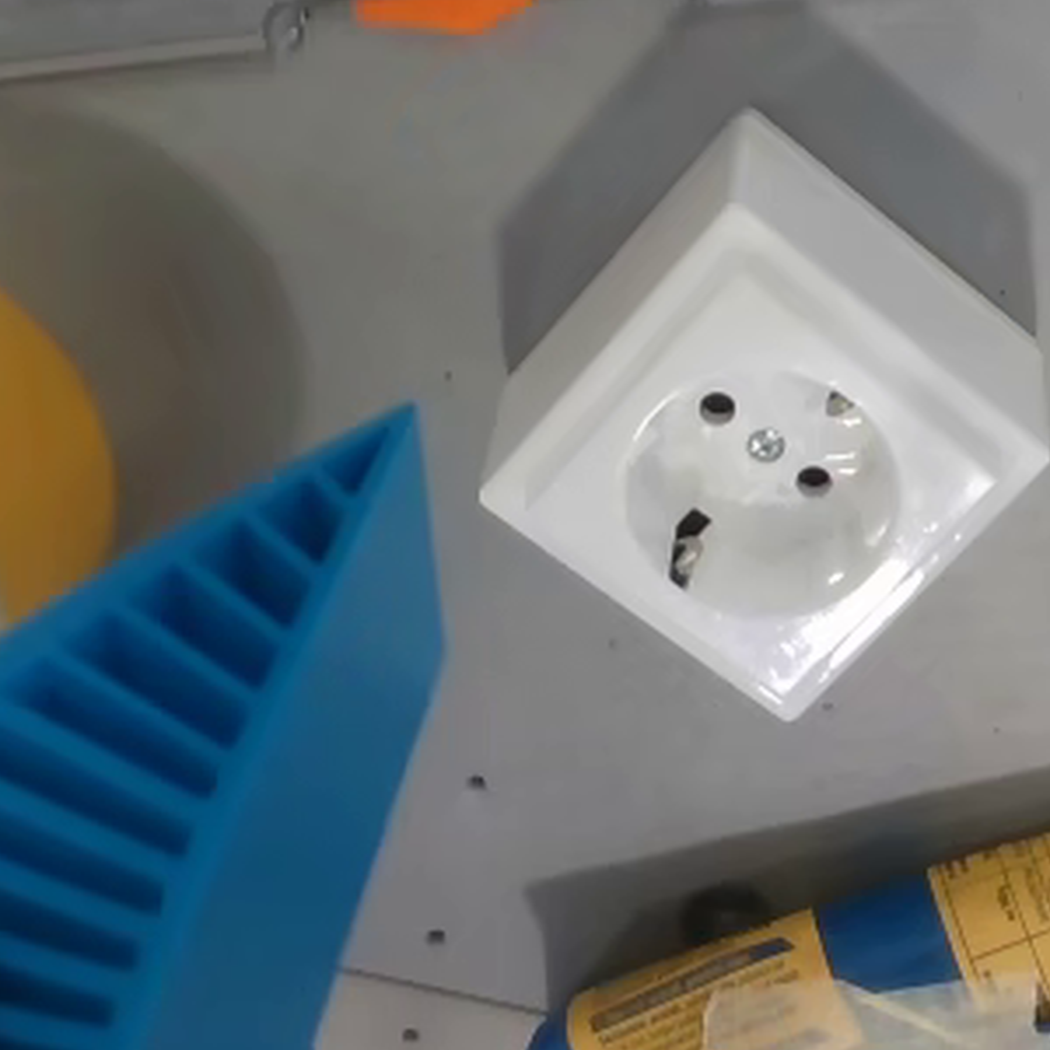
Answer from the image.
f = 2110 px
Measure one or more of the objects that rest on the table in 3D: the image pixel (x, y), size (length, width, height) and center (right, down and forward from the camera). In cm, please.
- white power socket: [771, 418]; [6.3, 6.2, 4.9]; [3.8, -2.0, 32.4] cm

